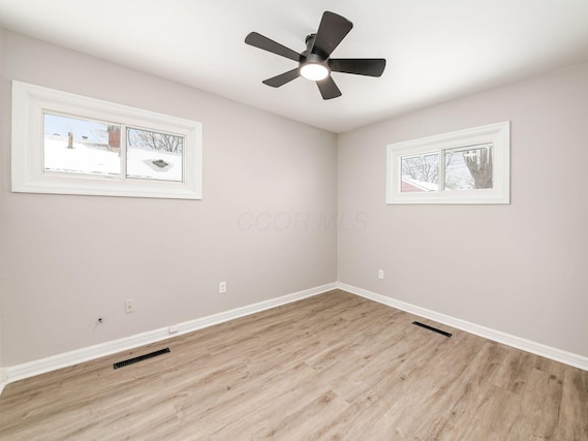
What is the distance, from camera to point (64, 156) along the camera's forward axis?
86.9 inches

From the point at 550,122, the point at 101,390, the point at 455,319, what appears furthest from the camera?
the point at 455,319

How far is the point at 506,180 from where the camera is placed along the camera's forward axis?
8.08 feet

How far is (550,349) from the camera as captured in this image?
2225 millimetres

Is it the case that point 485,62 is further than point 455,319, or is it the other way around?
point 455,319

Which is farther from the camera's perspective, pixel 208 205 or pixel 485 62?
pixel 208 205

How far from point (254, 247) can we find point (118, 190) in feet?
5.06

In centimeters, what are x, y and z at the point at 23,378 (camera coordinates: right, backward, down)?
(-201, -198, 118)

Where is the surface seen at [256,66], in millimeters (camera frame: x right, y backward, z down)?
(-329, -2311, -1379)

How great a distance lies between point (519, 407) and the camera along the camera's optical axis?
1.66 meters

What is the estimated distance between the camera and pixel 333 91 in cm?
216

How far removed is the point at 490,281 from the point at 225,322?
2.88m

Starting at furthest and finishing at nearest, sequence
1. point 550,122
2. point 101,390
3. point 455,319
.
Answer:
point 455,319 > point 550,122 > point 101,390

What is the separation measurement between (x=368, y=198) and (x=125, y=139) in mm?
3008

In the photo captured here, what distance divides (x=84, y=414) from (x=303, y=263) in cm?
266

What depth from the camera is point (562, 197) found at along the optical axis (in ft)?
7.14

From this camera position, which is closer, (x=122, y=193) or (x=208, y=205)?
(x=122, y=193)

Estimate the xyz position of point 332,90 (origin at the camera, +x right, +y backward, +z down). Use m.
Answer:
(0.32, -2.14, -1.09)

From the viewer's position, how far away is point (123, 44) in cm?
207

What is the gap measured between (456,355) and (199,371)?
2.23 metres

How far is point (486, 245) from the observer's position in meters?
2.62

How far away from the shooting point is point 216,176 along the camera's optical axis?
9.62 ft

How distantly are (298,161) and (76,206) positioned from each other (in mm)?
2516
